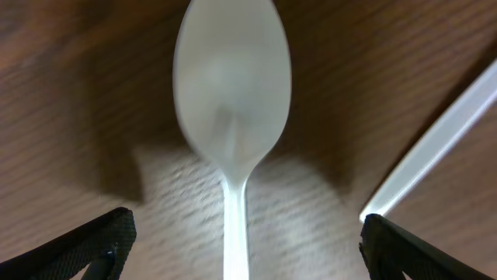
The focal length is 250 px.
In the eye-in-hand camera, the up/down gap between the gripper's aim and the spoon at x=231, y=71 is 0.06 metres up.
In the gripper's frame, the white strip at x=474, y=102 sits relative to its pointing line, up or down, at 0.04 metres up.
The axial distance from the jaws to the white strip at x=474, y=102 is 0.02 metres.
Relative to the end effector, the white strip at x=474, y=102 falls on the right.
